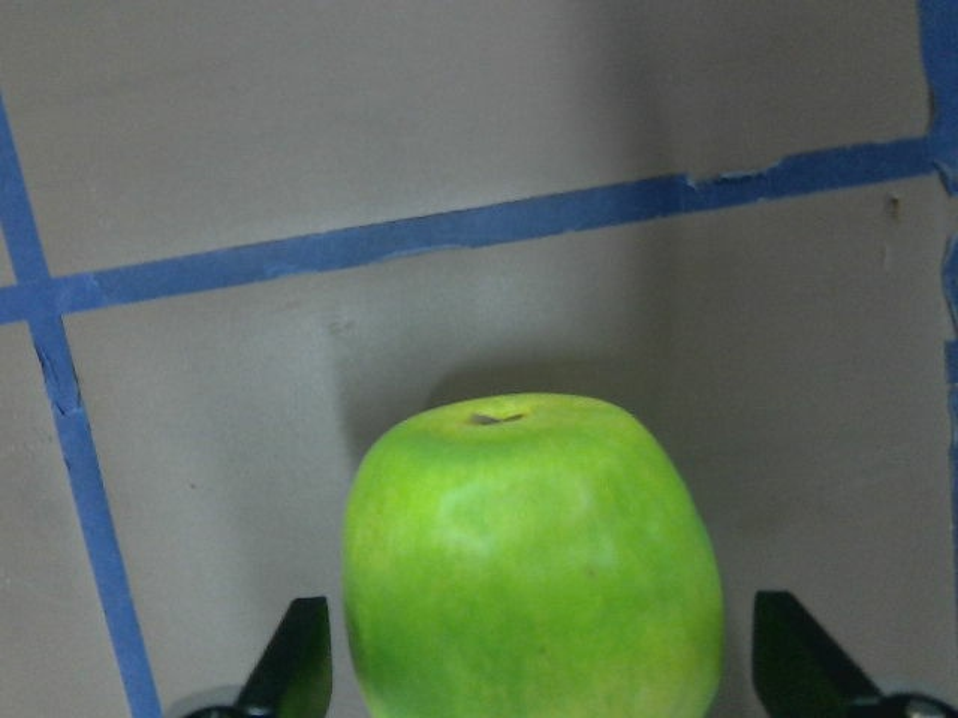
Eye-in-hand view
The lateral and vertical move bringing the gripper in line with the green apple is 3 millimetres to the left and 20 millimetres up.
